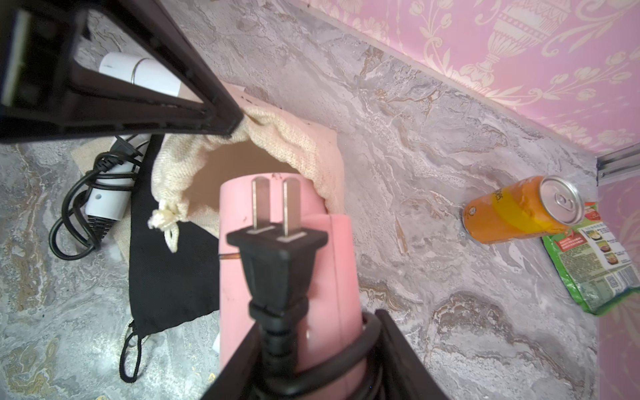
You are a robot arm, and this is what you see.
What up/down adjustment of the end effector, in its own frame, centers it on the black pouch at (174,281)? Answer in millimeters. Down by 100 millimeters.
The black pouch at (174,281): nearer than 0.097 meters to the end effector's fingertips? No.
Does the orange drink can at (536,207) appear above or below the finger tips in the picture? Above.
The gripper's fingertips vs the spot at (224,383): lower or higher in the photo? Higher.
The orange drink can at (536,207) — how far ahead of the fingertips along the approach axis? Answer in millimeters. 153 millimeters.
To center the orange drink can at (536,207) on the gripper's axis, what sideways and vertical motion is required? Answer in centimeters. Right by 23.4 centimeters; down by 3.1 centimeters.
